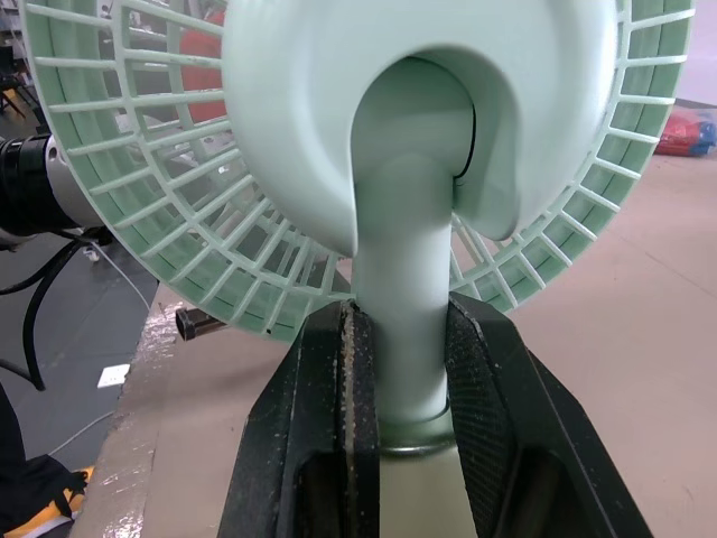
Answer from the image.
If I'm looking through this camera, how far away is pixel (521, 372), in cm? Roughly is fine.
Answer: Looks like 7 centimetres.
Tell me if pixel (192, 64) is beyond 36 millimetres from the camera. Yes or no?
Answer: Yes
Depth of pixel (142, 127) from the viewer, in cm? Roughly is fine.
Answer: The depth is 9 centimetres.
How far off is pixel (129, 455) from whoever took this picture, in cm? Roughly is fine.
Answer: Depth: 22 centimetres.
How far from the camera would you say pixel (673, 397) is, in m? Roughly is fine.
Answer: Looks like 0.22 metres.
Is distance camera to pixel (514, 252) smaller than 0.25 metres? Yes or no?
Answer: Yes
